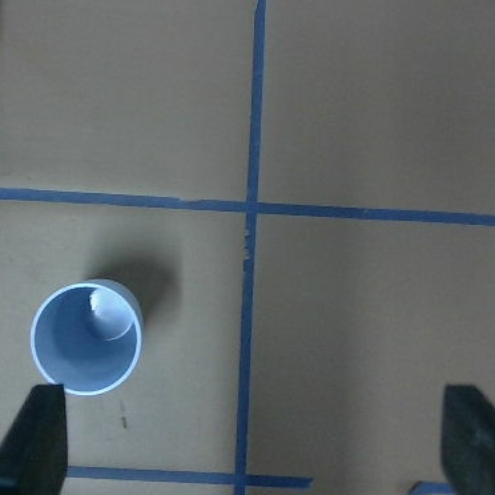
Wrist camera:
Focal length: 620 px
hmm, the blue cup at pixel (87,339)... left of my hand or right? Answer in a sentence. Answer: In this image, the blue cup at pixel (87,339) sits on the gripper's left.
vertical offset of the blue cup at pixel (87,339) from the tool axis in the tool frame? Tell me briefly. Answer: Go 11.6 cm down.
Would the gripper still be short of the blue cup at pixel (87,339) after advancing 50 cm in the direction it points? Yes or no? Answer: No
